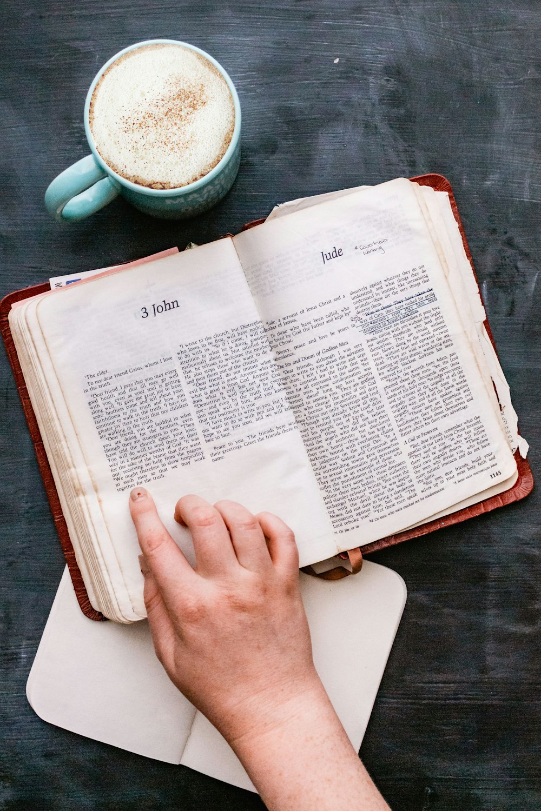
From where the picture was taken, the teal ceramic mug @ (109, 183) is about 44 cm away.
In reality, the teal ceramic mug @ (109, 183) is 9 cm wide.
